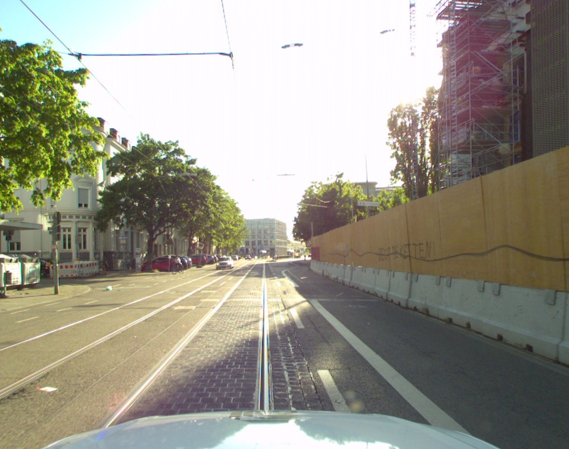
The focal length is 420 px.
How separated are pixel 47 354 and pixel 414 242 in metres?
9.45

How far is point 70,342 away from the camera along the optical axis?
22.6ft

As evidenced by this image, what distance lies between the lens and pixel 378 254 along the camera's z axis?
627 inches

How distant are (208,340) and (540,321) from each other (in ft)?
17.4

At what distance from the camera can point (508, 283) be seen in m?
7.49

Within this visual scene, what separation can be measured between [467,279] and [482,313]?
36.5 inches

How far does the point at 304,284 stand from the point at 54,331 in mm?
13860

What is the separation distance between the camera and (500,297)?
7695 mm

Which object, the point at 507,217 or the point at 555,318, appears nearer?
the point at 555,318

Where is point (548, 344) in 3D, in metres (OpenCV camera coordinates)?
(3.84, 1.75, 6.25)

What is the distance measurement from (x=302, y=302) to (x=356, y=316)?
115 inches

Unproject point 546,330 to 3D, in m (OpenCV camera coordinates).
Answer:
(3.91, 1.59, 6.44)

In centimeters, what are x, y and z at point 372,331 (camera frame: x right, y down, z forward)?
(169, 206, 808)

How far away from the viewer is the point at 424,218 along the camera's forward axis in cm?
1103

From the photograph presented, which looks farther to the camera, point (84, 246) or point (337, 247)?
point (84, 246)

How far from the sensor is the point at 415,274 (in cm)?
1189

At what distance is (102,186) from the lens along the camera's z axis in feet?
125

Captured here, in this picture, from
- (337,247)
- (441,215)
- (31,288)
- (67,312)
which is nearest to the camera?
(441,215)

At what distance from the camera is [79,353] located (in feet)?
20.0

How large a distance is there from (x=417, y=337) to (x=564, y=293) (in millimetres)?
2330

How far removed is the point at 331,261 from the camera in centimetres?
2700

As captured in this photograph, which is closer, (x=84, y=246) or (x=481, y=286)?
(x=481, y=286)

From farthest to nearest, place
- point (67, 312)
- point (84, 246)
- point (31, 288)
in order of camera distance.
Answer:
1. point (84, 246)
2. point (31, 288)
3. point (67, 312)
